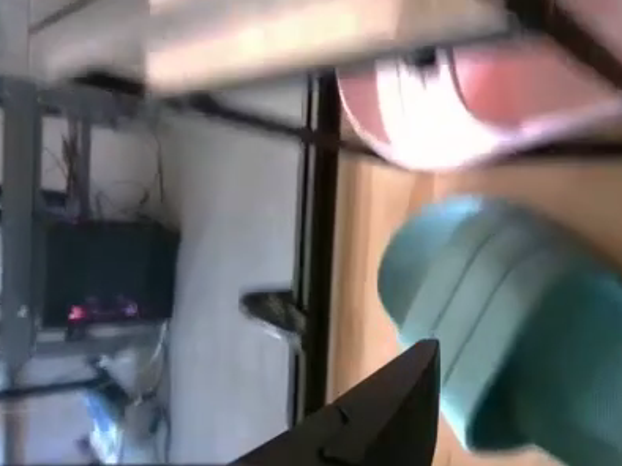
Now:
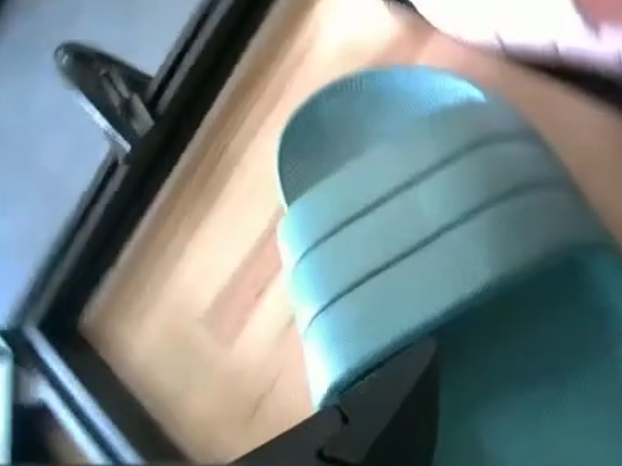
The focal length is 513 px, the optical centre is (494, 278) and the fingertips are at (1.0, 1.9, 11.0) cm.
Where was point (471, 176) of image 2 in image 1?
[485, 267]
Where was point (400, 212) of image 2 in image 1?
[455, 313]
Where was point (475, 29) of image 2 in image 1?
[455, 159]
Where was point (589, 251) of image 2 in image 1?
[576, 275]
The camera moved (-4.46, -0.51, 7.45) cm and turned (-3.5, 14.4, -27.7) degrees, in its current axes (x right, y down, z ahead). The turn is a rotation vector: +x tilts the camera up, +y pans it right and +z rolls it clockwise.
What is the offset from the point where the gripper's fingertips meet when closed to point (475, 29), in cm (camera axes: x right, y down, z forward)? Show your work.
Same point in image 1: (455, 159)
Lens distortion: small
Without the rotation = (455, 159) rotated by (3.5, -14.4, 27.7) degrees = (396, 85)
Parallax in x = 396 - 475 = -79 px
Pixels from centre = 396 - 494 = -98 px
Depth = (focal length * move right - pixels from centre * move ahead) / parallax = (513 * (-4.46) - (-98) * 7.45) / (-79) = (-2287.98 - (-730.1)) / (-79) = -1557.88 / (-79) = 19.7 cm
Right of the camera = (x - centre x) * depth / focal length = (475 - 494) * 19.7 / 513 = -0.7 cm
Down from the camera = (y - centre y) * depth / focal length = (29 - 278) * 19.7 / 513 = -9.6 cm
Offset = (right, down, depth) - fingertips = (-0.7, -9.6, 19.7) - (1.0, 1.9, 11.0) = (-1.7, -11.5, 8.7) cm
Between the fingers? no
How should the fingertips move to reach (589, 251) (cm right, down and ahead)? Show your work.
Same point in image 1: (576, 275)
Lens distortion: small
Without the rotation = (576, 275) rotated by (3.5, -14.4, 27.7) degrees = (451, 252)
Parallax in x = 451 - 589 = -138 px
Pixels from centre = 451 - 494 = -43 px
Depth = (focal length * move right - pixels from centre * move ahead) / parallax = (513 * (-4.46) - (-43) * 7.45) / (-138) = (-2287.98 - (-320.35)) / (-138) = -1967.63 / (-138) = 14.3 cm
Right of the camera = (x - centre x) * depth / focal length = (589 - 494) * 14.3 / 513 = 2.6 cm
Down from the camera = (y - centre y) * depth / focal length = (251 - 278) * 14.3 / 513 = -0.8 cm
Offset = (right, down, depth) - fingertips = (2.6, -0.8, 14.3) - (1.0, 1.9, 11.0) = (1.6, -2.7, 3.3) cm
Between the fingers? no
